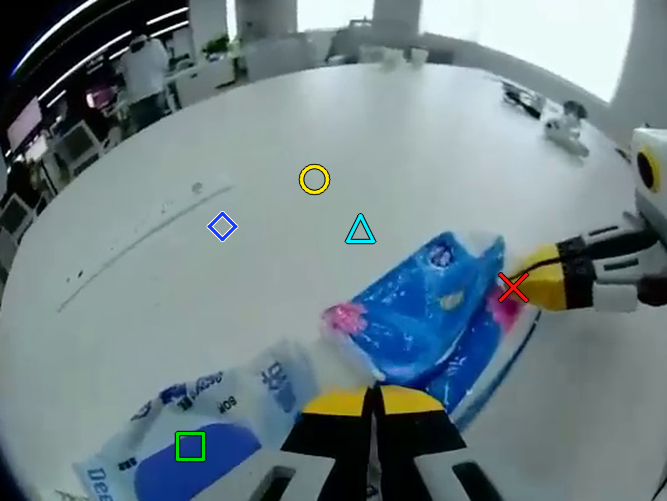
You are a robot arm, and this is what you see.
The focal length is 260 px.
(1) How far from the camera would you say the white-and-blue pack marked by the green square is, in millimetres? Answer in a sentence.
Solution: The depth is 105 millimeters.
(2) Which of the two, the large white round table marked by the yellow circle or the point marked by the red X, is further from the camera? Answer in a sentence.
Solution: The large white round table marked by the yellow circle sits farther back.
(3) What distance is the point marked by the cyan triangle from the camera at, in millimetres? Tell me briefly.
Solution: Roughly 224 millimeters.
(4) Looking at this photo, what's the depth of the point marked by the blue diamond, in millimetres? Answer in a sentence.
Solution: The point marked by the blue diamond sits about 238 millimeters away.
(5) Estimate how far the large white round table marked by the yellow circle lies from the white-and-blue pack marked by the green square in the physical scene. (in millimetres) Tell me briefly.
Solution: Just about 262 millimeters.
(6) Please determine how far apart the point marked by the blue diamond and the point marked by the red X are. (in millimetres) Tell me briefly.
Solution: Somewhere around 250 millimeters.
